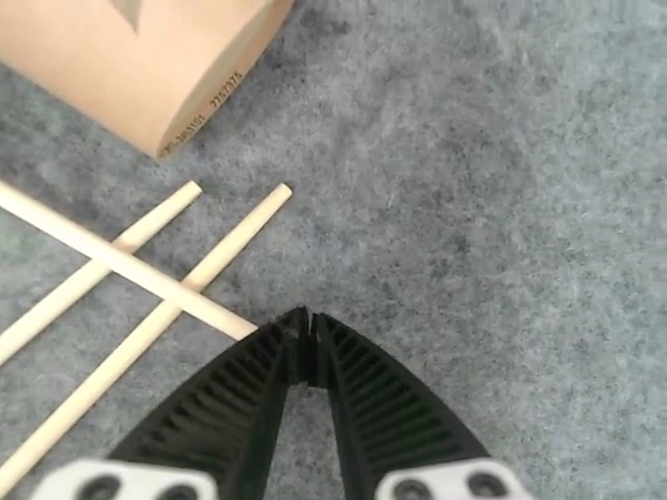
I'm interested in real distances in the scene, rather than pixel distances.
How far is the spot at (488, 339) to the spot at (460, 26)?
Approximately 10.3 cm.

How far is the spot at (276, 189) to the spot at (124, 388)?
Approximately 7.0 cm.

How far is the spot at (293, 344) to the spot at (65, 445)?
Approximately 7.1 cm.

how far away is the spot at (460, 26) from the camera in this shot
Depth: 15.7 cm.

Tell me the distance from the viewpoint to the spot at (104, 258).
Around 12.9 cm.

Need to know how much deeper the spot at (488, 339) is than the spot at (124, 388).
Approximately 2.1 cm.

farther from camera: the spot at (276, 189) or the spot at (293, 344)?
It would be the spot at (276, 189).

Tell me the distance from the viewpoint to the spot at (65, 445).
Looks like 12.8 cm.

